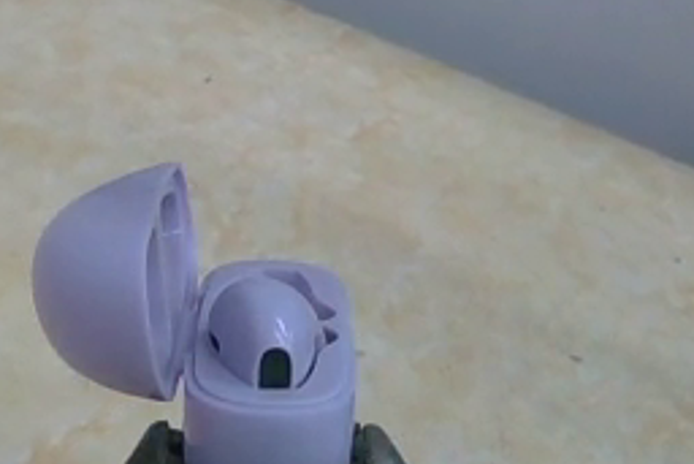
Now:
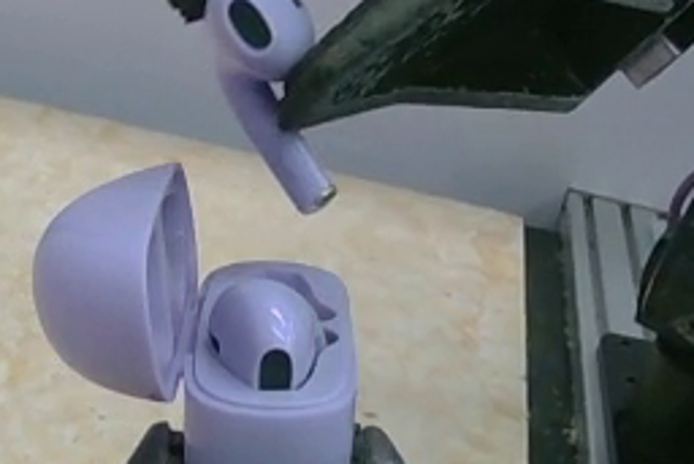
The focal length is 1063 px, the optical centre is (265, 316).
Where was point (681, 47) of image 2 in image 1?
moved
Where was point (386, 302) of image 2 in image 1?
[610, 254]
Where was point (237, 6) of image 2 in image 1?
moved
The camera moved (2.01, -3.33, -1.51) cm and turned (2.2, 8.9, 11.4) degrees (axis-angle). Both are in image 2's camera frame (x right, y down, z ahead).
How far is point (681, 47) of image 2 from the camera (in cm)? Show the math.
Same point in image 1: it moved, so can't triangulate
Depth ≈ 19.0 cm
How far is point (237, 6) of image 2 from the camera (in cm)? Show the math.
Same point in image 1: it moved, so can't triangulate
Depth ≈ 12.8 cm
